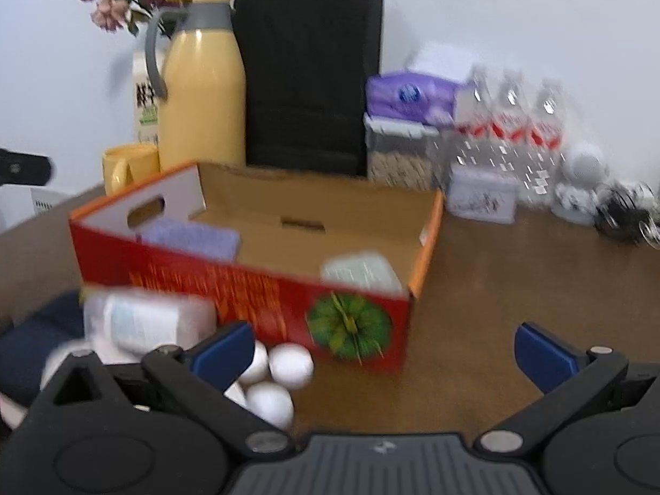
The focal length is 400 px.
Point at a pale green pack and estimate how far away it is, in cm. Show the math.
Position in the image: (361, 270)
Endpoints: (324, 262), (397, 277)
Apparent span = sqrt((397 - 324)^2 + (277 - 262)^2) = 75 px
Physical span: about 5.9 cm
Depth = focal length * physical span / apparent span = 400 * 5.9 / 75 = 31.5 cm
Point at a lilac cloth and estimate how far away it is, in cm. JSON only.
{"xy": [192, 238], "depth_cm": 39.9}
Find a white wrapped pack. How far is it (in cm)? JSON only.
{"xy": [144, 323], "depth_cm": 21.4}
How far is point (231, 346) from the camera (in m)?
0.11
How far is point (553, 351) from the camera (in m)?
0.10
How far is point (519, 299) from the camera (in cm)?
38.1
